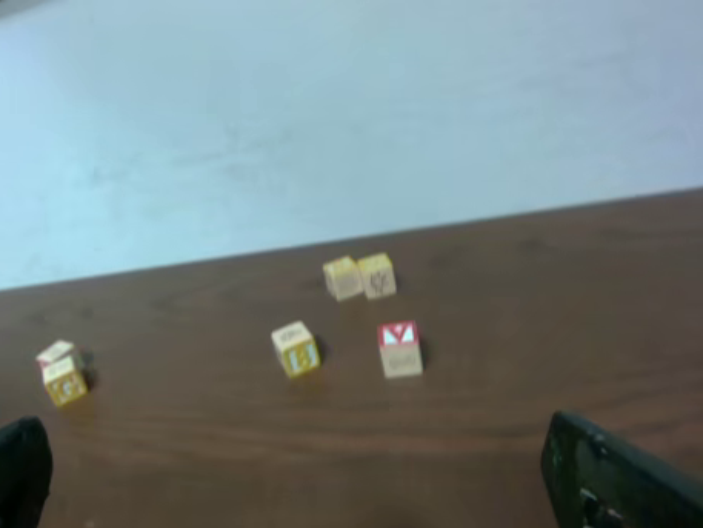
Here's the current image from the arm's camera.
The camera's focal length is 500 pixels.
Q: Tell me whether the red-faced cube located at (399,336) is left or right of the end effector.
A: Right.
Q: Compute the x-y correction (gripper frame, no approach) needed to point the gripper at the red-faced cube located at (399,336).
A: Move 8.4 cm right and 12.8 cm down.
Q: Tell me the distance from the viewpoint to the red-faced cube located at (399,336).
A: Close to 37.9 cm.
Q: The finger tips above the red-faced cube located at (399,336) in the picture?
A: No.
